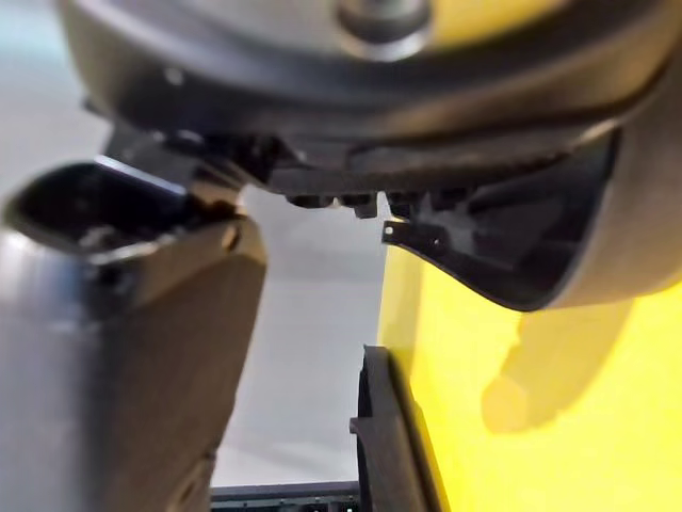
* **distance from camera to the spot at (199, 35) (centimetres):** 4.2
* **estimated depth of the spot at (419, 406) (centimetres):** 26.9
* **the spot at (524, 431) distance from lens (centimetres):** 14.6
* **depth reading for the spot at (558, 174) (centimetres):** 8.7
